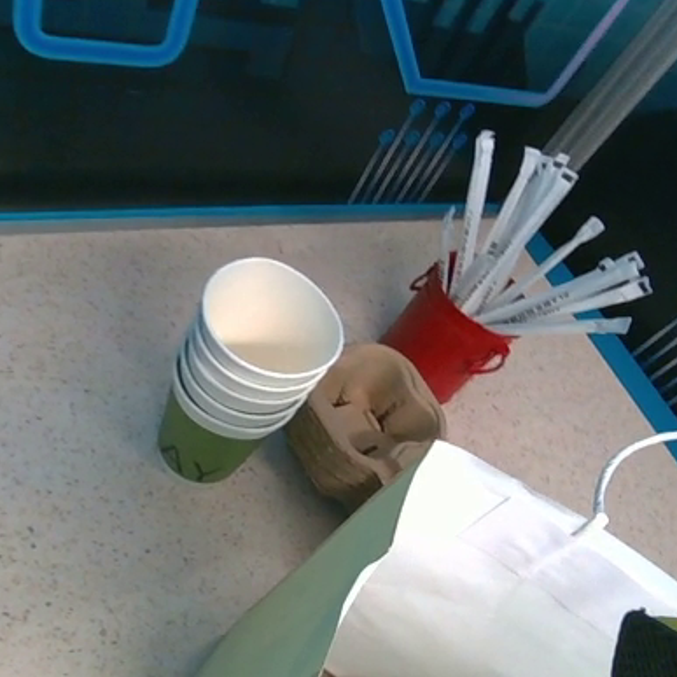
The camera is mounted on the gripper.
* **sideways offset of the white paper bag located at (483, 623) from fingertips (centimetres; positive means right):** 9.6
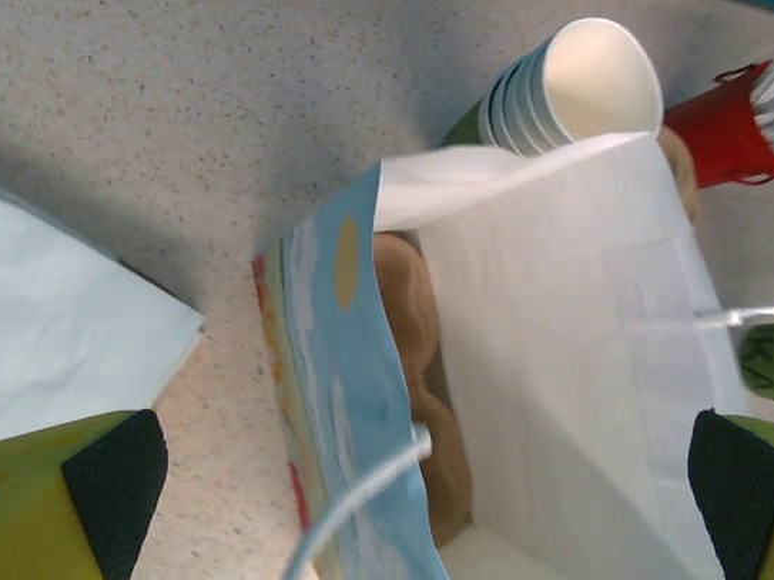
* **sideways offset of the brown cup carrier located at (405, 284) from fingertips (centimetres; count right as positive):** -1.6
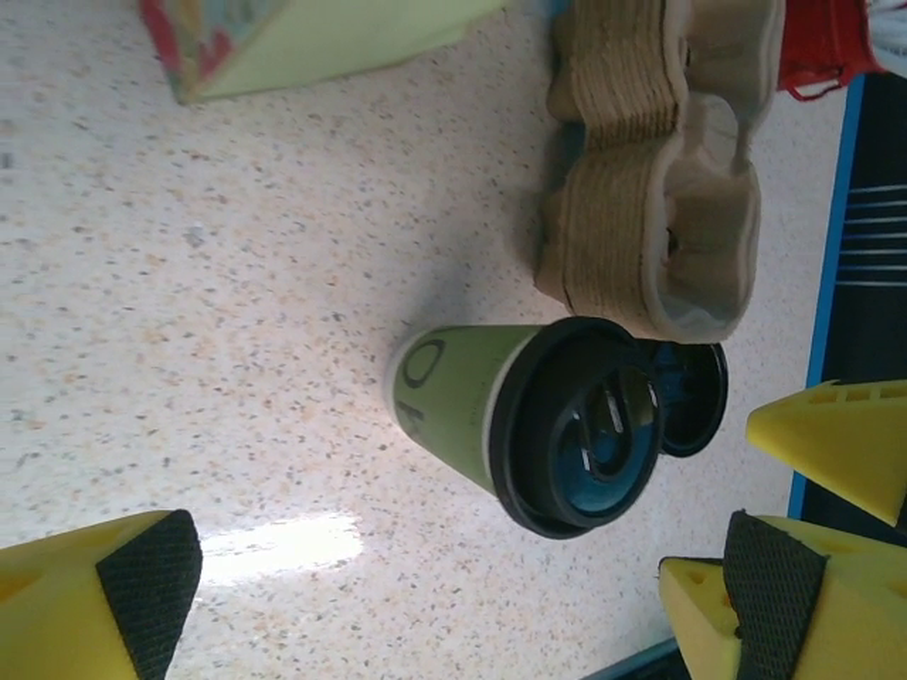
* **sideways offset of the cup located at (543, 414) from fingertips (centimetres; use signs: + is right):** 2.8
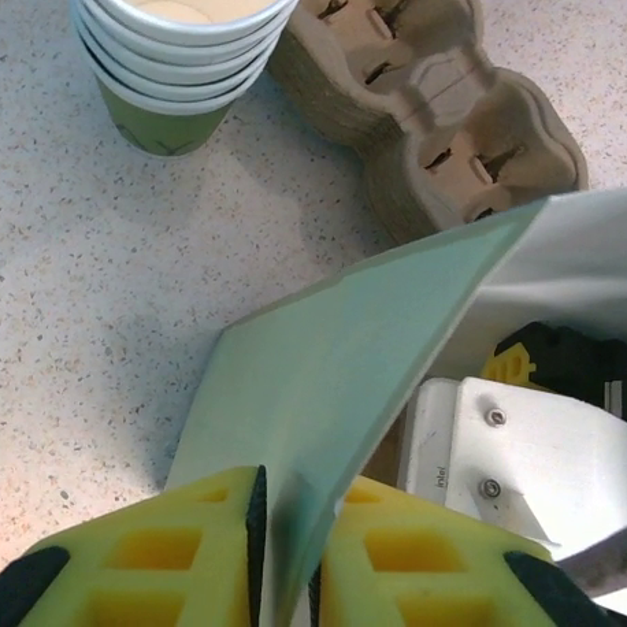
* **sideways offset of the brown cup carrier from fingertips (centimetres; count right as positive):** 5.5
